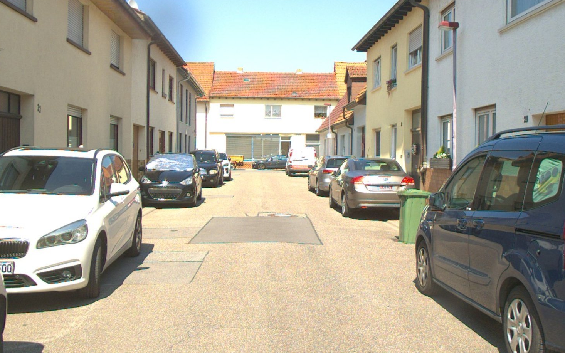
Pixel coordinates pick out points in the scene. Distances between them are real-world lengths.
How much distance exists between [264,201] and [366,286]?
12097 mm

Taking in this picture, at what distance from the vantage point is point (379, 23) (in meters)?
23.0

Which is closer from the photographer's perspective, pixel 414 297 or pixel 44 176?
pixel 414 297

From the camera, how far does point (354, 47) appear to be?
92.8ft

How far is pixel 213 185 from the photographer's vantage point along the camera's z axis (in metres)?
28.5

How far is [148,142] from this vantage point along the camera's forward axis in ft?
86.2

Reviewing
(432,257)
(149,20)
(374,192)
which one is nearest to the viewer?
(432,257)

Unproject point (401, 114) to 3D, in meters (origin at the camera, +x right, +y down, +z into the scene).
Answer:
(4.23, -2.12, 22.21)

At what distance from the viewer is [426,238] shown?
7.36 metres

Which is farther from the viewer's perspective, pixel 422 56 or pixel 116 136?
pixel 116 136

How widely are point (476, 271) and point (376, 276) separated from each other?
100 inches

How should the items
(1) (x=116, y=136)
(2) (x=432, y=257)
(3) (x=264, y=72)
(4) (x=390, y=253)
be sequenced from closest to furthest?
(2) (x=432, y=257) < (4) (x=390, y=253) < (1) (x=116, y=136) < (3) (x=264, y=72)

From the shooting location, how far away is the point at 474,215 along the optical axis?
5.70 meters

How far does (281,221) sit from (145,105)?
13.6 metres

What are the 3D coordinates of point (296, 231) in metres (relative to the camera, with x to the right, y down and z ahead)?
(0.28, 1.01, 12.13)

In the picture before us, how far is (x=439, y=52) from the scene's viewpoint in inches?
688

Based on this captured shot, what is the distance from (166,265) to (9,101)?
660 cm

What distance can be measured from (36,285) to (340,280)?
347 cm

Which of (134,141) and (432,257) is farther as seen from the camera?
(134,141)

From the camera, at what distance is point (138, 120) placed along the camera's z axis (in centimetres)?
2436

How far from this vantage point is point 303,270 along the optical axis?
8.11 m

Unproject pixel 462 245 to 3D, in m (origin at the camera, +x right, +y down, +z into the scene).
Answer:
(1.68, 0.61, 5.86)

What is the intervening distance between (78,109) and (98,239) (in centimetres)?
1098
